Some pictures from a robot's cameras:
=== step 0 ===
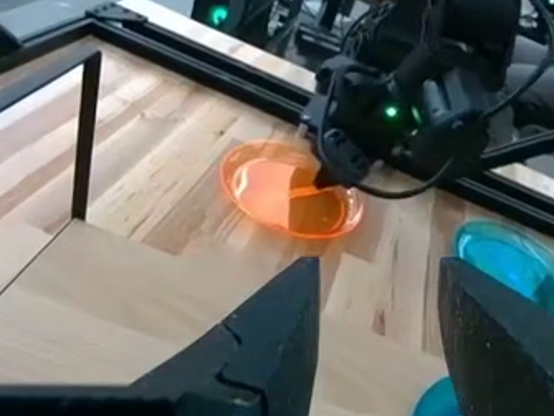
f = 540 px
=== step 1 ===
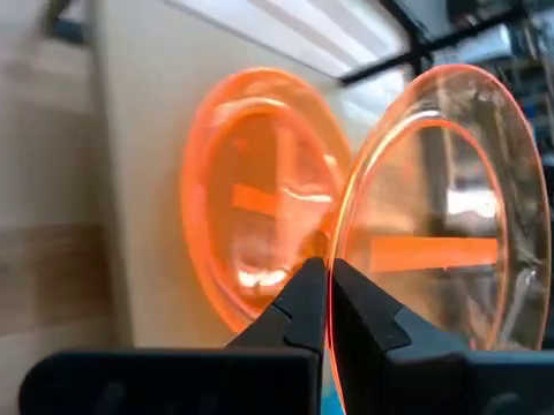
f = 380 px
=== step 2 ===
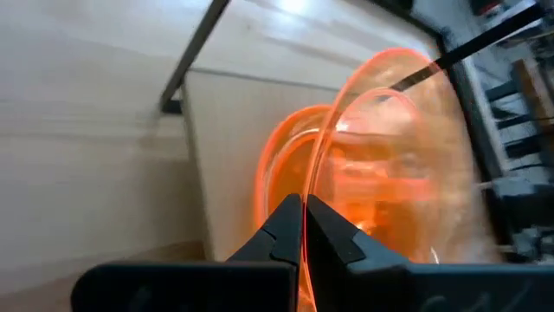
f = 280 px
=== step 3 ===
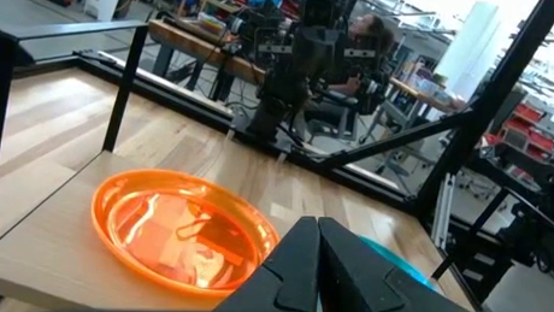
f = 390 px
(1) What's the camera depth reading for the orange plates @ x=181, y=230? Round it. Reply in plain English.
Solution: Measured from the camera, the orange plates @ x=181, y=230 are 0.33 meters away.
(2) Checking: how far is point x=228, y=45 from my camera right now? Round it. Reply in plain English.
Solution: In this image, the depth of point x=228, y=45 is roughly 1.94 meters.
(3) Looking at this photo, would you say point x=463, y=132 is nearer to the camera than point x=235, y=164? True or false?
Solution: false
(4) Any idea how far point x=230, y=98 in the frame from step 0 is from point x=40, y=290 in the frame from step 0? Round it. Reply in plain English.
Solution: Taking depth into account, point x=230, y=98 in the frame from step 0 and point x=40, y=290 in the frame from step 0 are 0.43 meters apart.
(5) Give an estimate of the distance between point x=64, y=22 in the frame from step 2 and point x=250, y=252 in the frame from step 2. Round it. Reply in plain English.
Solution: The direct distance between point x=64, y=22 in the frame from step 2 and point x=250, y=252 in the frame from step 2 works out to 0.20 meters.
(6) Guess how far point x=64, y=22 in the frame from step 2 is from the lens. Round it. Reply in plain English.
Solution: As far as I can tell, point x=64, y=22 in the frame from step 2 is 0.18 meters from the camera.
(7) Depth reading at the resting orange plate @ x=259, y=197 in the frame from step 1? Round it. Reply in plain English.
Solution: The camera is separated from the resting orange plate @ x=259, y=197 in the frame from step 1 by 0.21 meters.
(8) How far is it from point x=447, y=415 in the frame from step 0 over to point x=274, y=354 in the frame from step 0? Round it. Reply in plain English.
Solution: Going straight from point x=447, y=415 in the frame from step 0 to point x=274, y=354 in the frame from step 0 covers 0.34 meters.
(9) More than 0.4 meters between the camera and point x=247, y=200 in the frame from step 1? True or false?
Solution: false
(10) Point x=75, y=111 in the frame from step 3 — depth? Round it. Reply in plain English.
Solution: The camera sees point x=75, y=111 in the frame from step 3 at a depth of 0.58 meters.
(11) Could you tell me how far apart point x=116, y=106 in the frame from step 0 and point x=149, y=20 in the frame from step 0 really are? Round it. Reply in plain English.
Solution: Straight-line distance, point x=116, y=106 in the frame from step 0 to point x=149, y=20 in the frame from step 0: 0.24 meters.
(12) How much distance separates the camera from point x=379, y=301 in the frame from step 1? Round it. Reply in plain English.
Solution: The z-distance from the camera to point x=379, y=301 in the frame from step 1 is 0.08 meters.
